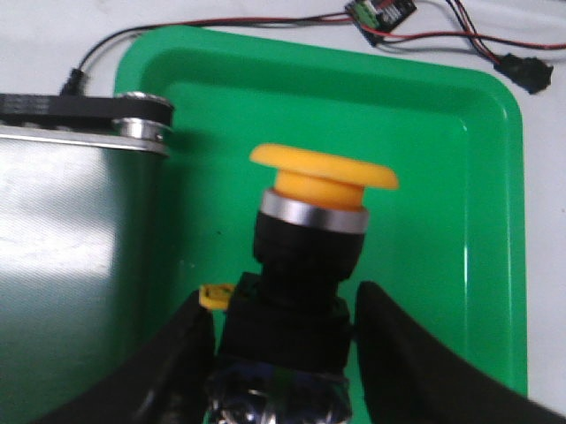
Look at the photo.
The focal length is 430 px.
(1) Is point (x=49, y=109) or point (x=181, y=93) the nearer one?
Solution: Point (x=49, y=109).
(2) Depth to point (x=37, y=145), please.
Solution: 18.8 cm.
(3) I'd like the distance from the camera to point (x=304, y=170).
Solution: 10.2 cm.
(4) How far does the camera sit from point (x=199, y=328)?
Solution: 10.0 cm.
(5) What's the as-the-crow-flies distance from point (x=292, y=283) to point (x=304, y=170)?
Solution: 2.7 cm.
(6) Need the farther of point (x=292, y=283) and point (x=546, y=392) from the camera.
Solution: Point (x=546, y=392).
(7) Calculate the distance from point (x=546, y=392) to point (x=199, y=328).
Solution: 31.5 cm.
